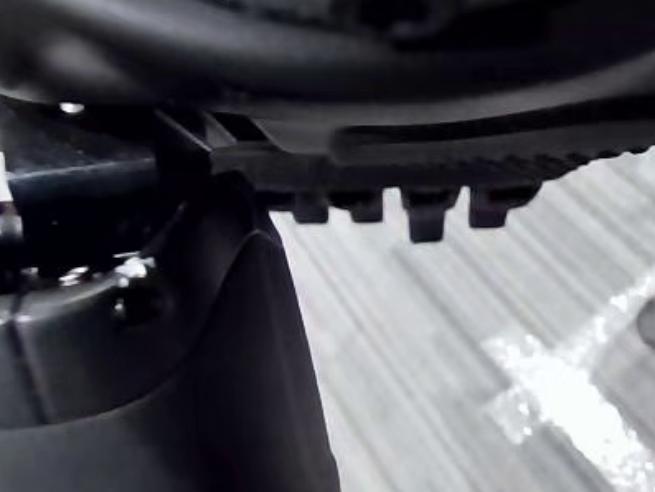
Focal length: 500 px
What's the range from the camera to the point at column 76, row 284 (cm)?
Looks like 5.0 cm.
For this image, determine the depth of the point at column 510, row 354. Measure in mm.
The camera is 629 mm from the point at column 510, row 354.
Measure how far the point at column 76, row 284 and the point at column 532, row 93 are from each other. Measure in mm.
Estimated: 53 mm.
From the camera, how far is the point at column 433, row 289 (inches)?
It's roughly 27.3 in from the lens.
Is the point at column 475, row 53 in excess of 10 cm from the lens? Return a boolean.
False
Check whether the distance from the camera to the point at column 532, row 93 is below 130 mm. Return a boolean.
True
